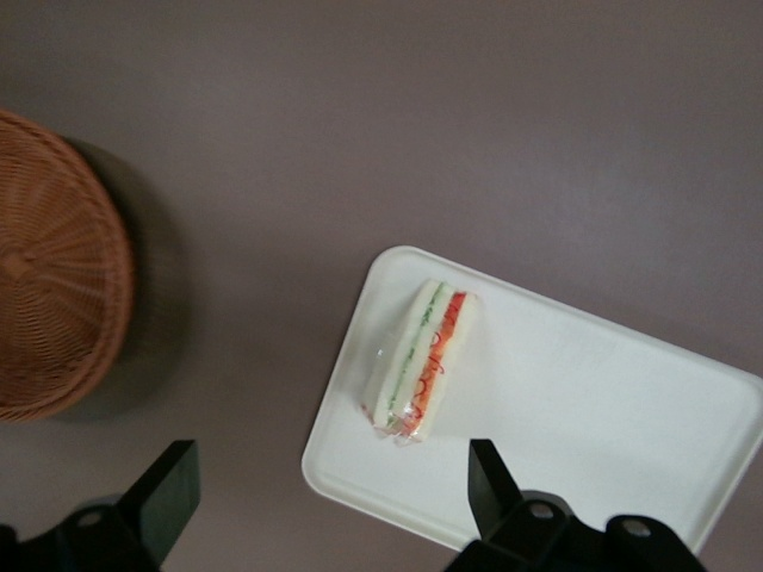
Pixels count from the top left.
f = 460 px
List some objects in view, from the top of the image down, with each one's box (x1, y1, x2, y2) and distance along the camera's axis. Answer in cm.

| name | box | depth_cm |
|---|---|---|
| brown wicker basket | [0, 110, 134, 421] | 45.3 |
| white rectangular tray | [303, 247, 763, 552] | 42.1 |
| wrapped sandwich | [362, 280, 478, 441] | 36.6 |

